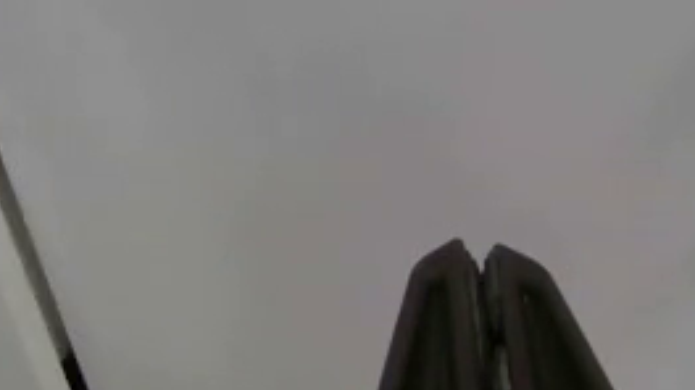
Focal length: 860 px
Q: Can you tell if the point at x=683, y=338 is closer to the camera than the point at x=625, y=54?
A: no
Q: What's the camera's distance to the point at x=27, y=9? Roughly is fine. Tell me briefly.
A: 363 mm or so.
Q: I'm wondering how far the point at x=625, y=54 is from the point at x=306, y=54. Roughly is fine. Tell me briefly.
A: Somewhere around 113 mm.
Q: Would you say the point at x=306, y=54 is behind the point at x=572, y=122, depth-wise, from the camera's view?
A: yes
